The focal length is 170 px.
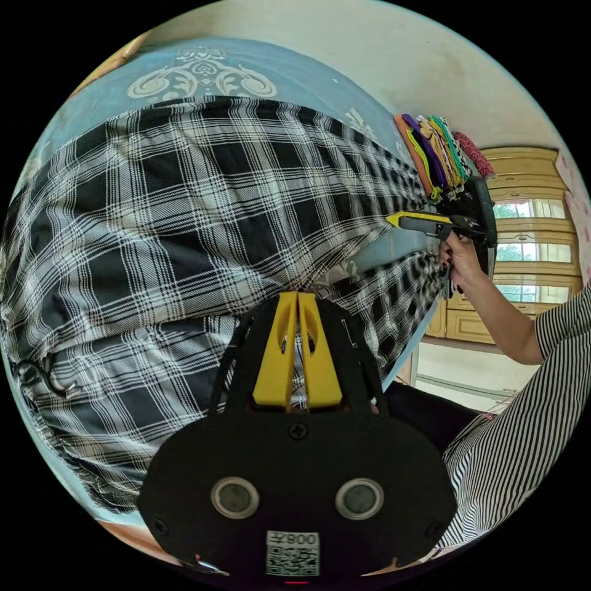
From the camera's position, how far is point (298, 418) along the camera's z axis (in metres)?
0.050

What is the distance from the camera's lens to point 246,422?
1.91 inches

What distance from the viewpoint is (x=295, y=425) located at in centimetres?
4.8
